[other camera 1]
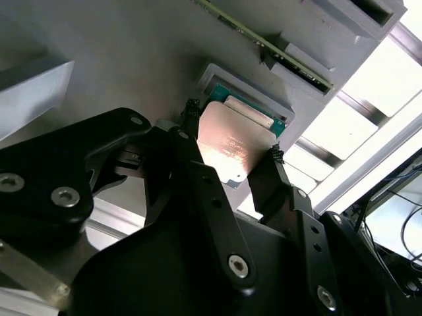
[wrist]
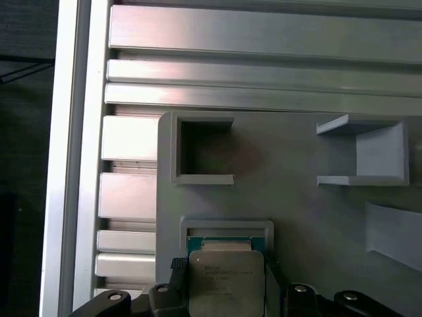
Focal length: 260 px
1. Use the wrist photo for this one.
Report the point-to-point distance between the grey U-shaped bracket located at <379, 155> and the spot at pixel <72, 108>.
They're about 20.3 centimetres apart.
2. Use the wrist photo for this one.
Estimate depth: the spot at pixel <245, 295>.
About 13.7 centimetres from the camera.
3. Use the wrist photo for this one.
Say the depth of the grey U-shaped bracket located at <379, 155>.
I'd estimate 15.4 centimetres.
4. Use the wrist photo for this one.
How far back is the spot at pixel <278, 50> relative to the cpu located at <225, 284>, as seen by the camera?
Just about 4.7 centimetres.
